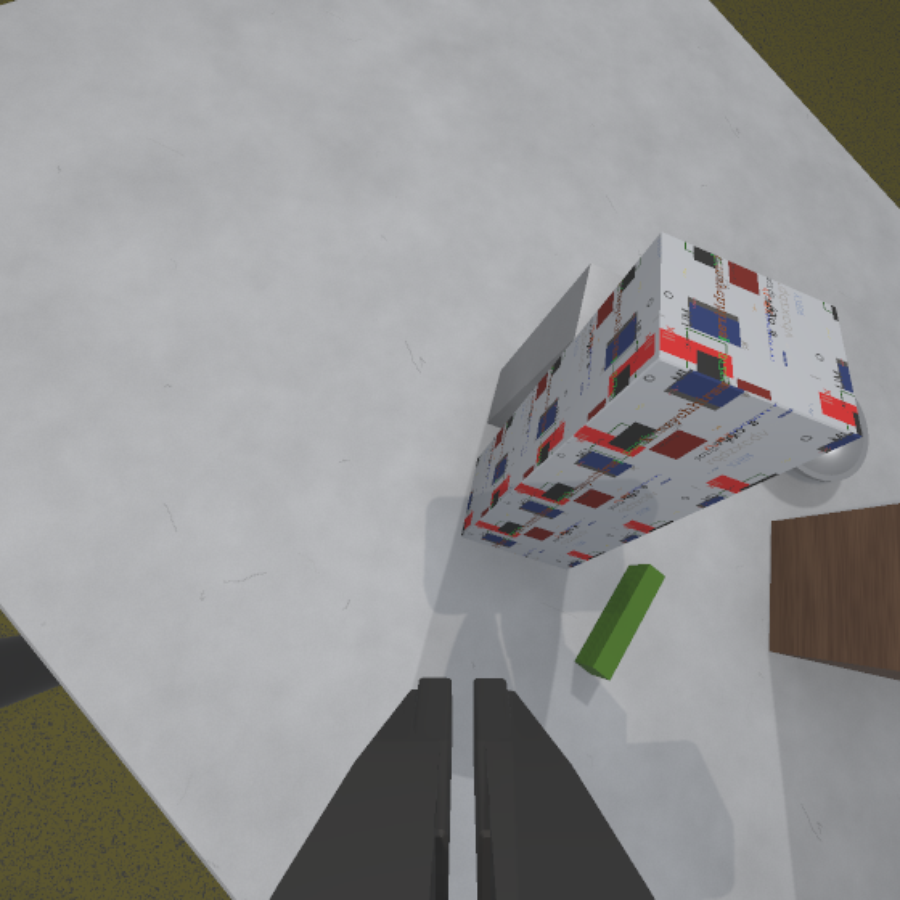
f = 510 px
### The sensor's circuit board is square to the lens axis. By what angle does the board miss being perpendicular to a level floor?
About 70°.

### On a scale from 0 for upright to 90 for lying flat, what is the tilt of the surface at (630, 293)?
About 0°.

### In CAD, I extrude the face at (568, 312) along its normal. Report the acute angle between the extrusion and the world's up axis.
About 90°.

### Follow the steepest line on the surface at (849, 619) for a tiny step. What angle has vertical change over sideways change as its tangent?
About 90°.

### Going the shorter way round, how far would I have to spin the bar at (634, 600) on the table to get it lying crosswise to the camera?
About 53°.

